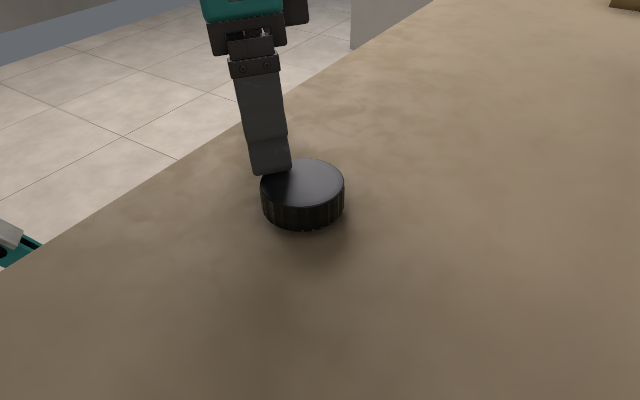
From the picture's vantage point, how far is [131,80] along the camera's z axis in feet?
7.643

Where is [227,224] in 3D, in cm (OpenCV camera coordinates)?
(-6.5, 1.7, 31.7)

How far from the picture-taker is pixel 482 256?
0.291 m

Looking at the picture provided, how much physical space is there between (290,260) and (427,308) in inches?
3.53

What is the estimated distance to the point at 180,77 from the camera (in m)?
2.355

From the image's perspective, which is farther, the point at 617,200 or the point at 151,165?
the point at 151,165

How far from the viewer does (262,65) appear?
279 millimetres

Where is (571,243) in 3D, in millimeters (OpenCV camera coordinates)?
(168, 29, 300)

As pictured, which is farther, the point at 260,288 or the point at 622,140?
the point at 622,140

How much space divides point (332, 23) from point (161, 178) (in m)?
2.919

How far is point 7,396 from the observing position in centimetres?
22.0

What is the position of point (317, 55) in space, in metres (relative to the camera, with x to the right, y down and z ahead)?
(-0.014, -0.831, 2.581)

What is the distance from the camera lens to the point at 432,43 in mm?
593

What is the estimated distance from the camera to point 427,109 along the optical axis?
449 millimetres

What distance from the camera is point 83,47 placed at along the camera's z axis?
270.5 cm

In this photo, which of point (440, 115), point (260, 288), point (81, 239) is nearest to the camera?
point (260, 288)

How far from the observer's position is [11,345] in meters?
0.242

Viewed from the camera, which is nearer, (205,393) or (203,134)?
(205,393)

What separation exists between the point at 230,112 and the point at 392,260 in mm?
1871

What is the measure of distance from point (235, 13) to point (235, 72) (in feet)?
0.116

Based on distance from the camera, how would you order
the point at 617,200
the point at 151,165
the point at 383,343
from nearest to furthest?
1. the point at 383,343
2. the point at 617,200
3. the point at 151,165

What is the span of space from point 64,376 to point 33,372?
0.017m

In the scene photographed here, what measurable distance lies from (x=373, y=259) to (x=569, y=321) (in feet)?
0.380
